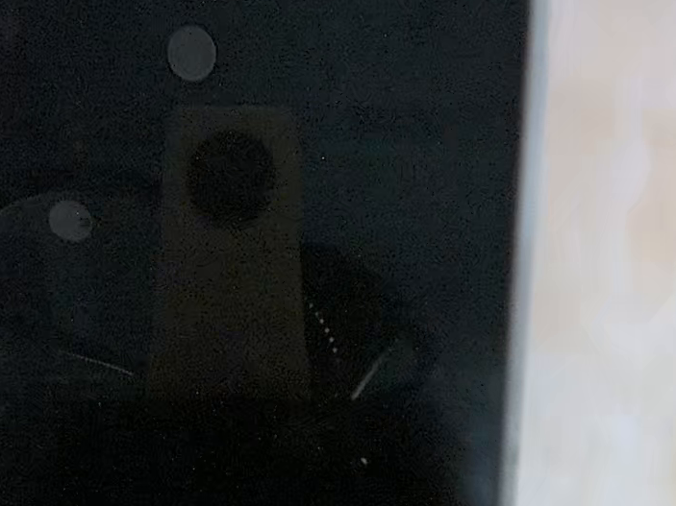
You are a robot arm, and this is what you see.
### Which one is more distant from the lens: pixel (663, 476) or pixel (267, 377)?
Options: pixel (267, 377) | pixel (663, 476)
pixel (663, 476)

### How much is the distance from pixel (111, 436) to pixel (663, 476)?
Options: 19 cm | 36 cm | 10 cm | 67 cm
10 cm

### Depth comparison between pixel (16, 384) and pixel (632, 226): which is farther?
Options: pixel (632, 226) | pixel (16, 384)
pixel (632, 226)

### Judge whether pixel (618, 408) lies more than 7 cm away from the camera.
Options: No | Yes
Yes

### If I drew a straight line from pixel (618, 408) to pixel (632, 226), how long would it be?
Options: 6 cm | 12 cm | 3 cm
3 cm

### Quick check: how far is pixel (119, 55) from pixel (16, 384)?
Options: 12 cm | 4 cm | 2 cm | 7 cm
4 cm

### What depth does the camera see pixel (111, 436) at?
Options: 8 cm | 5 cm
8 cm

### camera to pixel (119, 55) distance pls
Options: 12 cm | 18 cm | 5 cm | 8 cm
8 cm

